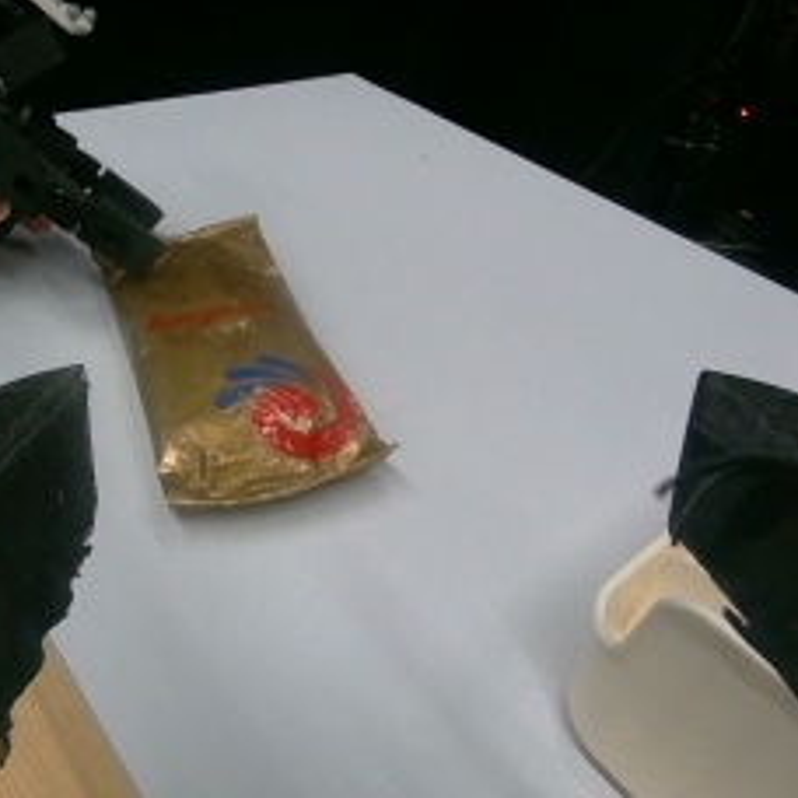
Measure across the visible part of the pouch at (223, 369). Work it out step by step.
Real size ~ 8.5 cm
Edges: (141, 397), (313, 339)
Apparent size = sqrt((313 - 141)**2 + (397 - 339)**2) = 182 px
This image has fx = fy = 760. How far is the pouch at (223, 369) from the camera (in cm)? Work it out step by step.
Distance from the camera = focal length * real size / apparent size = 760 * 8.5 / 182 = 35.5 cm
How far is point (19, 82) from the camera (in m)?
0.352
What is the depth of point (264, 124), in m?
0.627
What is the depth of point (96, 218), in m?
0.363
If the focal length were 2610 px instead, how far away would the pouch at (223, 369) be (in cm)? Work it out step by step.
Distance from the camera = focal length * real size / apparent size = 2610 * 8.5 / 182 = 121.9 cm
